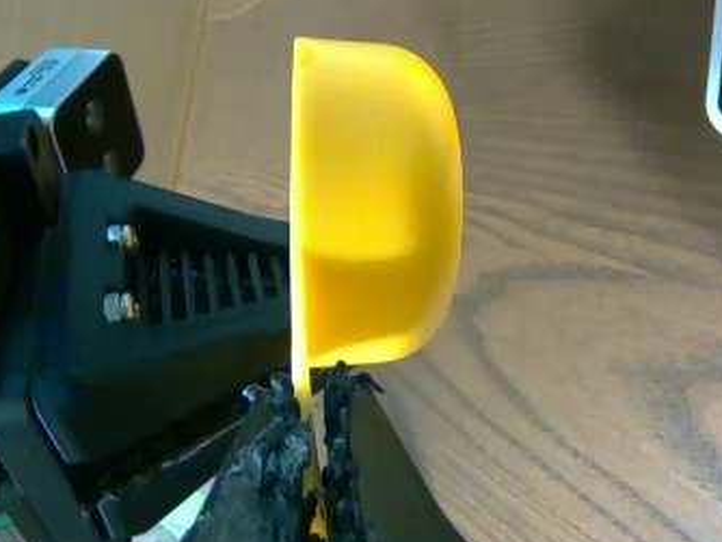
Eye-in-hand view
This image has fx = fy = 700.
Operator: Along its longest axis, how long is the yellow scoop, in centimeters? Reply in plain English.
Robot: Best guess, 5.4cm.
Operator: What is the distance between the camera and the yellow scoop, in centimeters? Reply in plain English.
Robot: The depth is 11.0cm.
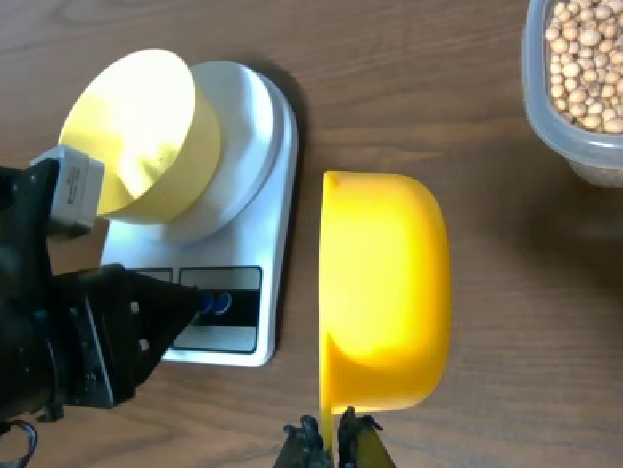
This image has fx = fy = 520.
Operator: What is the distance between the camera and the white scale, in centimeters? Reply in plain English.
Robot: The depth is 34.7cm.
